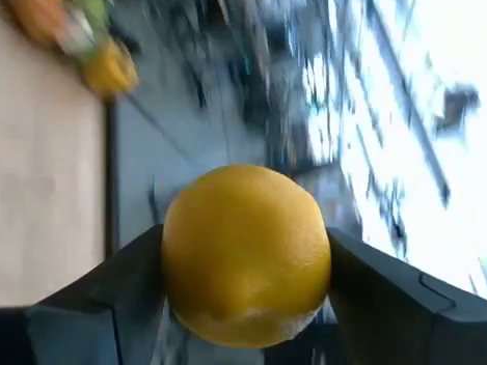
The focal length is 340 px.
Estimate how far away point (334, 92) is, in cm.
342.6
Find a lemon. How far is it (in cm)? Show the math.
Location: (247, 256)
Edges: (162, 251), (330, 262)
Span in pixels = sqrt((330 - 162)^2 + (262 - 251)^2) = 168 px
Real span: about 4.4 cm
Distance = focal length * real span / span in pixels = 340 * 4.4 / 168 = 8.9 cm
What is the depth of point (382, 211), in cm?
258.6
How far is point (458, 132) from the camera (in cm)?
212.0
